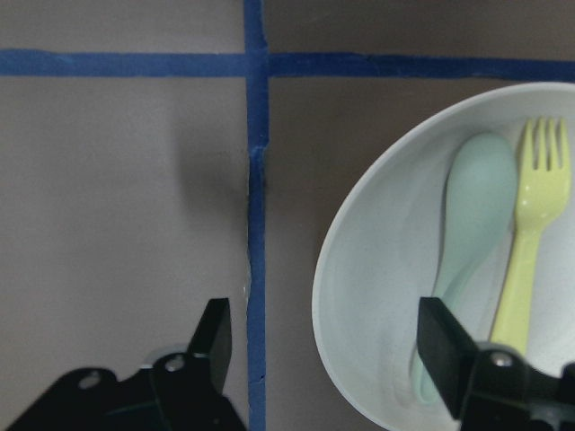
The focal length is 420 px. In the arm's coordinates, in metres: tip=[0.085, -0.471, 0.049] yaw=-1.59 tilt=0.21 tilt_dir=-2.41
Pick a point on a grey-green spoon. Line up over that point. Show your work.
Grey-green spoon: pixel (482, 181)
Going straight down, the gripper lands at: (303, 249)
Error right in the picture: about 0.082 m
Error up in the picture: about 0.036 m
Picture right, in the arm's axes = (cos(yaw), sin(yaw)) = (cos(-1.59), sin(-1.59)) = (-0.019, -1.000)
Picture up, in the arm's axes = (-sin(yaw), cos(yaw)) = (1.000, -0.019)
Move = error right * picture right + error up * picture up = 0.082 * (-0.019, -1.000) + 0.036 * (1.000, -0.019) = (0.034, -0.083) m
New position = tip + move = (0.085, -0.471) + (0.034, -0.083) = (0.119, -0.554) m
Distance to move = sqrt(0.034^2 + (-0.083)^2) = 0.090 m
Lined up already (within 0.02 m)? 0.090 >= 0.02, so no
